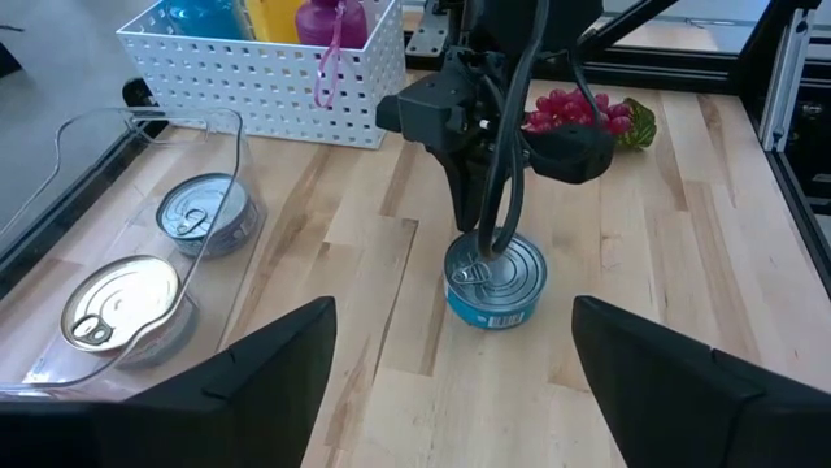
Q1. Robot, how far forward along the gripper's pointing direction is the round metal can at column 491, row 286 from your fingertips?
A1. ~20.6cm

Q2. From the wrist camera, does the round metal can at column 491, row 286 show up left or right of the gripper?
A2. Right

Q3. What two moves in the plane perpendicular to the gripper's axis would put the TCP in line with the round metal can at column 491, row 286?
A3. 4.7cm right; 9.6cm down

